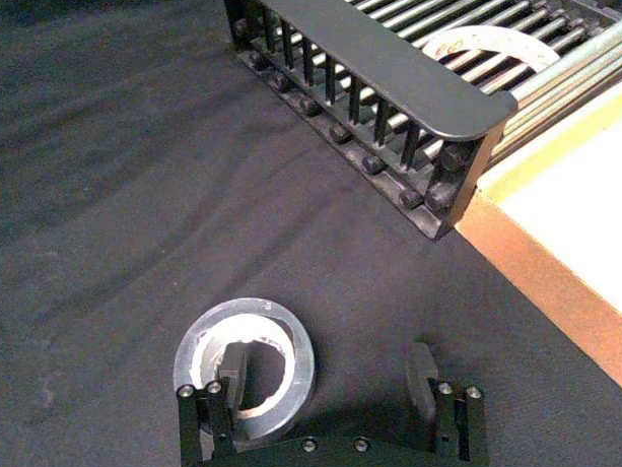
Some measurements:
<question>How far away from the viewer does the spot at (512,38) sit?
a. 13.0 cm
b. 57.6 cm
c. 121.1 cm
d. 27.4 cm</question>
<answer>d. 27.4 cm</answer>
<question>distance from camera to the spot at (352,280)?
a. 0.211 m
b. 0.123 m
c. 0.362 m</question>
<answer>a. 0.211 m</answer>
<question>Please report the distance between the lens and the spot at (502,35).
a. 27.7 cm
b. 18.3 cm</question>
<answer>a. 27.7 cm</answer>
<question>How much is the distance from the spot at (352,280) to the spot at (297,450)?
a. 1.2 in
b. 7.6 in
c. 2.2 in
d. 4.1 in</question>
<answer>d. 4.1 in</answer>
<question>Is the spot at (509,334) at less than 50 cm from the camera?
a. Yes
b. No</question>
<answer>a. Yes</answer>
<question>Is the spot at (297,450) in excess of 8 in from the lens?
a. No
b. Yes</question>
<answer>a. No</answer>
